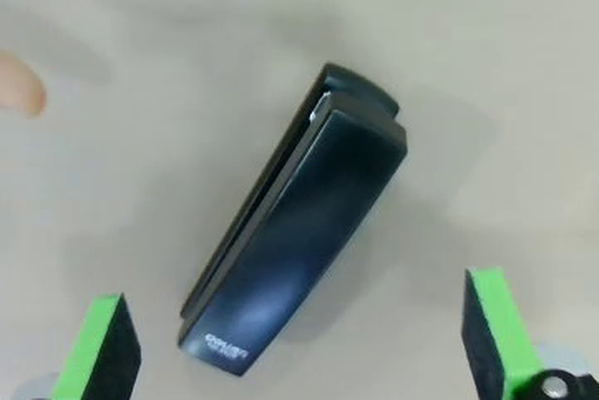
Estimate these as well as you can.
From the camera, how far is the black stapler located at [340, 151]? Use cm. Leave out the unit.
17.5
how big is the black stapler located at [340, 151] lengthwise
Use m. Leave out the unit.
0.118
